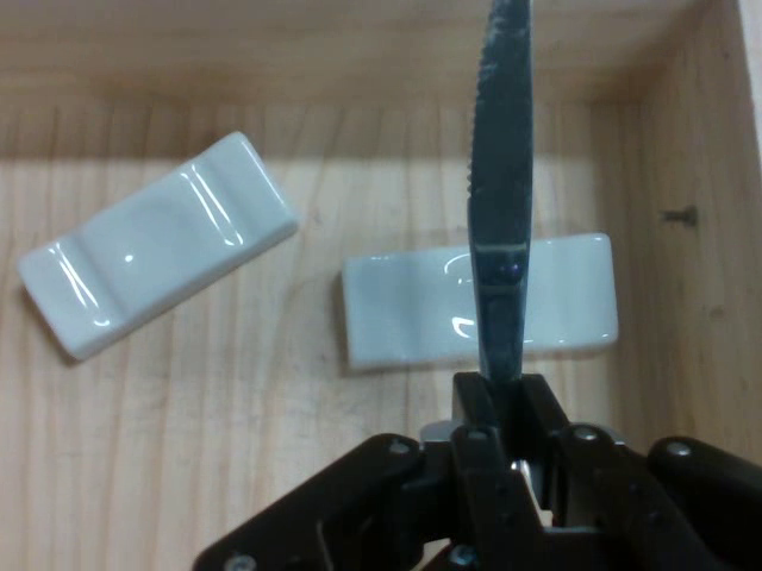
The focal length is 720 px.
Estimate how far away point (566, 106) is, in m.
0.33
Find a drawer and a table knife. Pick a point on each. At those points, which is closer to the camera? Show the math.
Drawer: at (177, 452), depth: about 29.3 cm
Table knife: at (500, 179), depth: about 16.2 cm
Comparison: 16.2 < 29.3
Answer: table knife
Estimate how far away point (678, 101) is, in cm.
28.6
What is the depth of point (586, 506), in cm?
11.9
